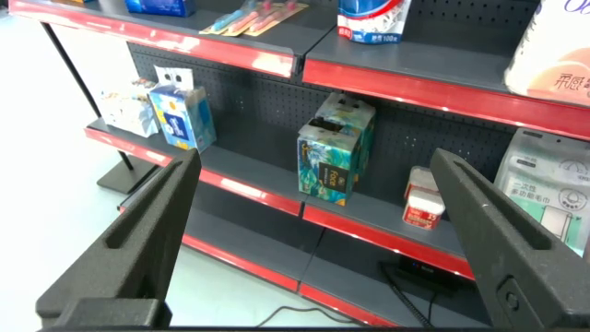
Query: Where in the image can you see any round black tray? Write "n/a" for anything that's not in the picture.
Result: n/a
